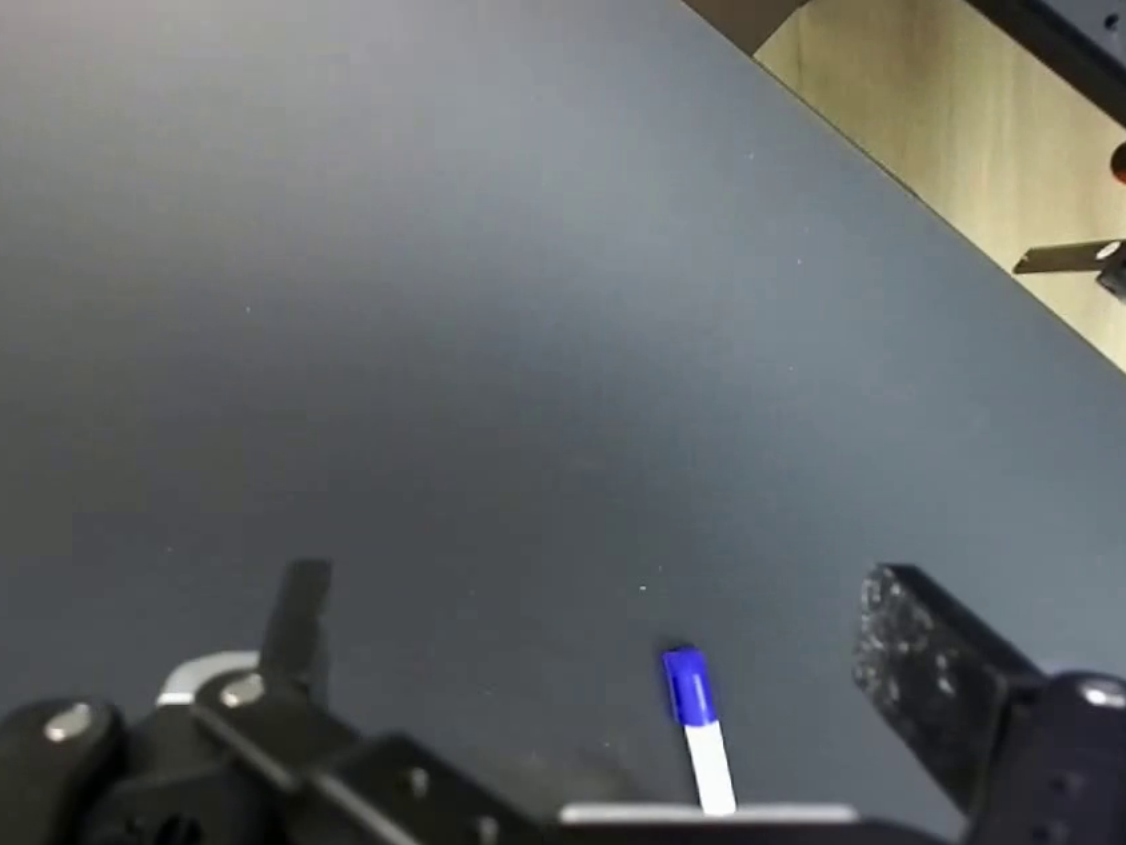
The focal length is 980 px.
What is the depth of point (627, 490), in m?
0.476
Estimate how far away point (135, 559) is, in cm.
51.2
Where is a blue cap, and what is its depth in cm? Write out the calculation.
Position in the image: (683, 662)
Edge pixels: (680, 647), (698, 725)
Size in the image = sqrt((698 - 680)**2 + (725 - 647)**2) = 80 px
Real size ~ 4.0 cm
Depth = focal length * real size / size in the image = 980 * 4.0 / 80 = 49.0 cm
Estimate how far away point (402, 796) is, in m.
0.090
